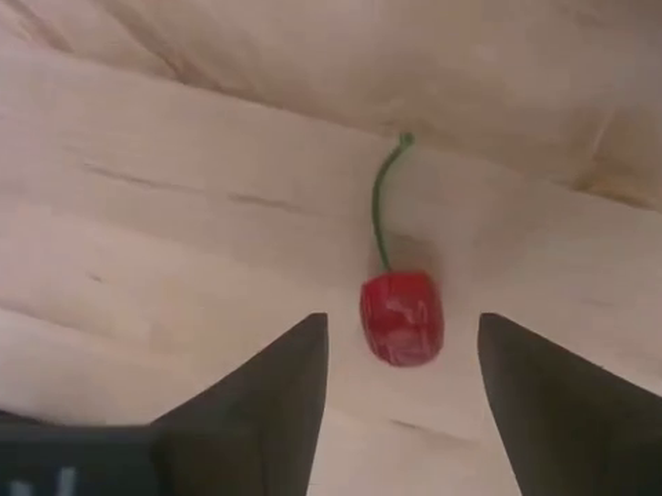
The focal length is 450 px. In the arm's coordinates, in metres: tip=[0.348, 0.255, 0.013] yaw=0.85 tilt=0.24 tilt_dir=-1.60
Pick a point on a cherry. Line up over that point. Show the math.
Cherry: at (400, 316)
Going straight down, the gripper lands at: (413, 311)
Gap right in the image: about -0.003 m
Gap up in the image: about -0.001 m
Image right, in the arm's axes = (cos(yaw), sin(yaw)) = (cos(0.85), sin(0.85)) = (0.660, 0.751)
Image up, in the arm's axes = (-sin(yaw), cos(yaw)) = (-0.751, 0.660)
Move = gap right * image right + gap up * image up = -0.003 * (0.660, 0.751) + (-0.001) * (-0.751, 0.660) = (-0.001, -0.003) m
Target = tip + move = (0.348, 0.255) + (-0.001, -0.003) = (0.347, 0.252) m
Distance to move = sqrt((-0.001)^2 + (-0.003)^2) = 0.003 m
Lined up before moving (within 0.02 m)? 0.003 < 0.02, so yes
